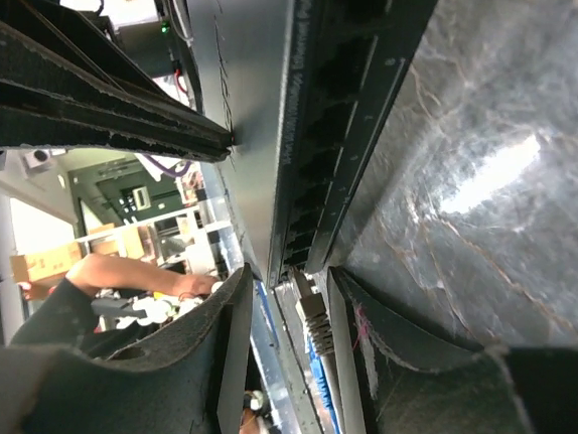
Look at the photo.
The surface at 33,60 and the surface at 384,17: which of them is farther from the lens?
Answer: The surface at 33,60.
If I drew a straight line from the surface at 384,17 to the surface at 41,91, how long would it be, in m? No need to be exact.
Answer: 0.09 m.
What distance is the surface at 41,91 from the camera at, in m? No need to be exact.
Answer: 0.11 m.
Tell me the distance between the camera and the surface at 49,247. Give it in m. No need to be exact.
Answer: 3.52 m.
